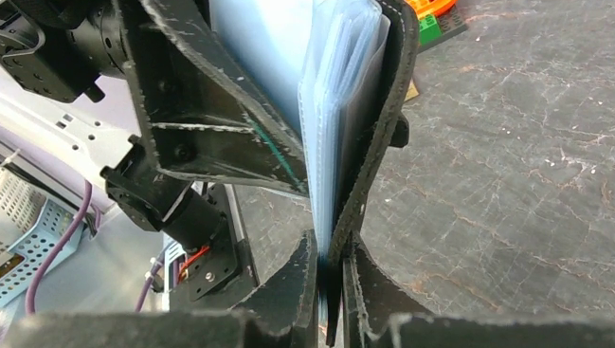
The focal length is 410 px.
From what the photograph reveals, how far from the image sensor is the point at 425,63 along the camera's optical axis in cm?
53.9

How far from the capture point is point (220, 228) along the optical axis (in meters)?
0.526

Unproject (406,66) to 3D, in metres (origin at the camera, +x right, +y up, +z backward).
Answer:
(0.026, 0.028, -0.107)

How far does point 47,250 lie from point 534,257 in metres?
0.772

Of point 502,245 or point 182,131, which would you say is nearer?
point 182,131

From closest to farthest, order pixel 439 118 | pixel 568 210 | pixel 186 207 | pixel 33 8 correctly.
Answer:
pixel 33 8, pixel 568 210, pixel 439 118, pixel 186 207

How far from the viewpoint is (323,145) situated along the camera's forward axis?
0.326 feet

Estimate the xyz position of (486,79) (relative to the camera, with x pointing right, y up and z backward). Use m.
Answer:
(0.199, 0.105, -0.446)

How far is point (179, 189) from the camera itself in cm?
47.6

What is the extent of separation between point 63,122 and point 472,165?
411 millimetres

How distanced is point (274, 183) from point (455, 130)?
1.015 ft

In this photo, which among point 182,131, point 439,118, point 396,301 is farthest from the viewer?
point 439,118

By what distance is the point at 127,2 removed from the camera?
0.158 metres

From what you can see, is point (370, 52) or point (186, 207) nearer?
point (370, 52)

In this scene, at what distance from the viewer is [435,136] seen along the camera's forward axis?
0.432m

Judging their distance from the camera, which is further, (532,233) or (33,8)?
(532,233)

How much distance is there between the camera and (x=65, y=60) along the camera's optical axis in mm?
275

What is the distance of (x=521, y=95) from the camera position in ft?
1.307

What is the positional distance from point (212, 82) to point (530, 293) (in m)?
0.248

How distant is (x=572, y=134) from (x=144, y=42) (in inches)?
13.23

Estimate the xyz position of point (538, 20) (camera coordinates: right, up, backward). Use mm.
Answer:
(269, 179, -464)

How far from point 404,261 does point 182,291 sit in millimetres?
280

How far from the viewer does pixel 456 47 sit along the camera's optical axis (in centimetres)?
52.0
